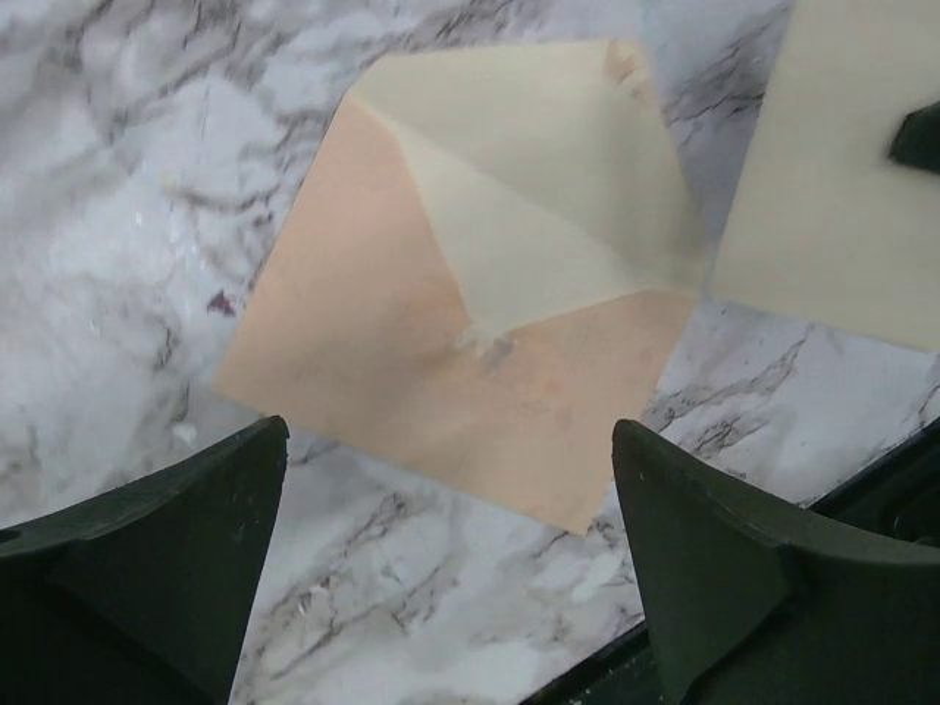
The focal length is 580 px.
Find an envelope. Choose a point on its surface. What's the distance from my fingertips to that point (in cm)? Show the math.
Where the fingertips would meet: pixel (448, 432), depth ≈ 14.9 cm
Envelope: pixel (481, 279), depth ≈ 21.8 cm
Forward = object depth - fingertip depth = 21.8 - 14.9 = 6.9 cm
Right of the fingertips ≈ 0.9 cm
Down from the fingertips ≈ -4.9 cm
Straight-line distance = √(forward² + right² + down²) = √(6.9² + 0.9² + (-4.9)²) = 8.5 cm
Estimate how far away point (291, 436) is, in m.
0.21
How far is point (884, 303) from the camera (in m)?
0.17
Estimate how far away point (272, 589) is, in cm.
21.5
